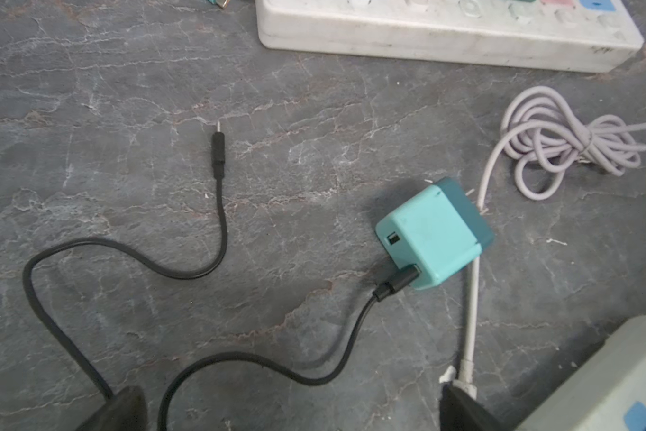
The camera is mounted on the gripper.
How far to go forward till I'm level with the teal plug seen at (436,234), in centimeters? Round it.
The teal plug seen at (436,234): 8 cm.
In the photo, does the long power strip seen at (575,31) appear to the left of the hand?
nope
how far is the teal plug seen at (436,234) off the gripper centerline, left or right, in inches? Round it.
Around 3 in right.
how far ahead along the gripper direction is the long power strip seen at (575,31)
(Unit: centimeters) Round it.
20 cm ahead.
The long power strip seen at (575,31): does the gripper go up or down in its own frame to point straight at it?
Move the gripper up.
